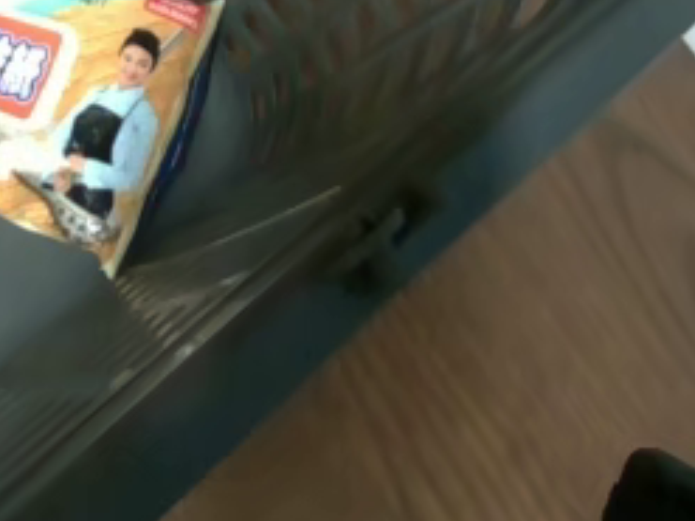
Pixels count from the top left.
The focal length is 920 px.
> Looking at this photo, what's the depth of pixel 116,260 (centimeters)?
38.8 centimeters.
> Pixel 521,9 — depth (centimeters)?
27.6 centimeters.
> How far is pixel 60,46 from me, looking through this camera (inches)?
14.6 inches.
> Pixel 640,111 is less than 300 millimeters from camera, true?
Nope.
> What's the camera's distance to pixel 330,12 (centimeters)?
36.5 centimeters.
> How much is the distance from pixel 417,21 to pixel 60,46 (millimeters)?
153 millimeters.
